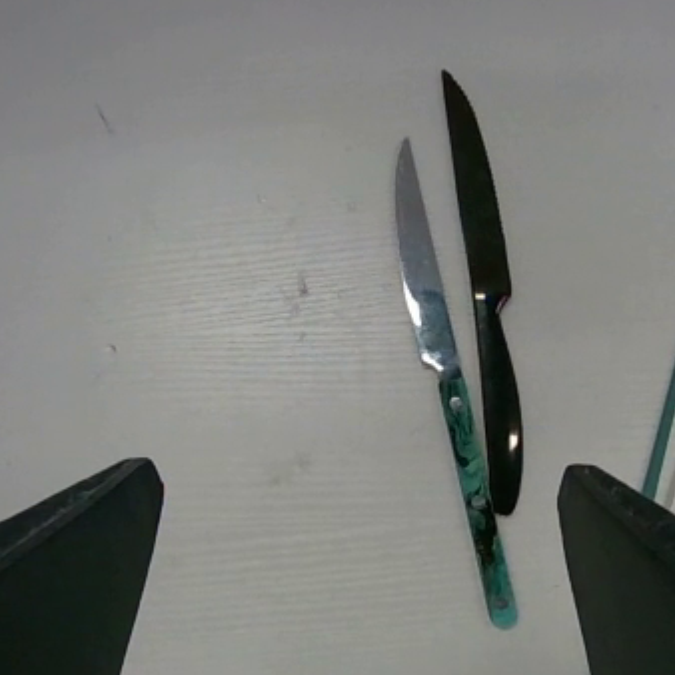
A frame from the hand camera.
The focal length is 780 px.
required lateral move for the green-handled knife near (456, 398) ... Right
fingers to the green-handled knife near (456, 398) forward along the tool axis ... 0.144 m
